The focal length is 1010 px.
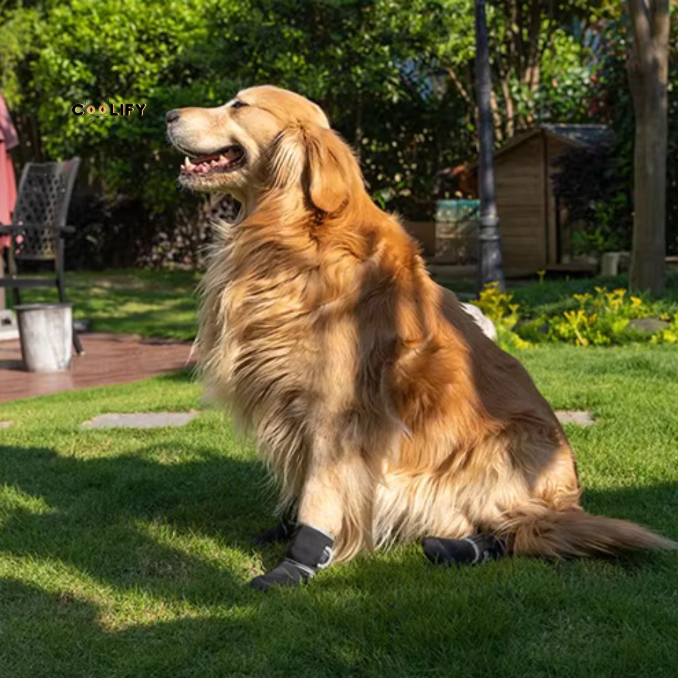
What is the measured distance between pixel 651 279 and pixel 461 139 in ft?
38.9

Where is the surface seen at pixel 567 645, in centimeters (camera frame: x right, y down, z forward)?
(63, 85, 279)

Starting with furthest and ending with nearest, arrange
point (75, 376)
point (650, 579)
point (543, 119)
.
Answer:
point (543, 119), point (75, 376), point (650, 579)

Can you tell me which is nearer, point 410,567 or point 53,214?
point 410,567

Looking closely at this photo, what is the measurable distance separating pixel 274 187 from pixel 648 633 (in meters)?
1.96

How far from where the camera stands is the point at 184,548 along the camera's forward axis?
12.5 ft

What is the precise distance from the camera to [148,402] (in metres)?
7.03

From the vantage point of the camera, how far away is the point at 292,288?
11.7 feet

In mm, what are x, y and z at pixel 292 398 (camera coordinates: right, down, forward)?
(-164, 211, 3588)

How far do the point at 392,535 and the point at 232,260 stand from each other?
3.89 feet

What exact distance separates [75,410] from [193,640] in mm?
4295

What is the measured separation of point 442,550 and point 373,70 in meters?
15.3

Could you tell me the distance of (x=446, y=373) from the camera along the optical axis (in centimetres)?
361

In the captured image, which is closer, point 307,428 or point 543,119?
point 307,428

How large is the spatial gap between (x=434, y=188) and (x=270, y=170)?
19.2 m

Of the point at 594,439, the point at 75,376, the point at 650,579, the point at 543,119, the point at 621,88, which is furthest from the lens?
the point at 543,119

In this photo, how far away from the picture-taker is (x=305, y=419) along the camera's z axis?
3568 millimetres

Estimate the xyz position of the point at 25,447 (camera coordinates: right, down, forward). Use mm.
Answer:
(-1750, 604, 5641)

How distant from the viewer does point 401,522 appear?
3727 mm

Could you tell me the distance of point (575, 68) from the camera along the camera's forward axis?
22.4 m

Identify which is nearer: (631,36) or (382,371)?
(382,371)

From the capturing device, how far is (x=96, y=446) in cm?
555

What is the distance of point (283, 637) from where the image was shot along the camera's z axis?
2.88m
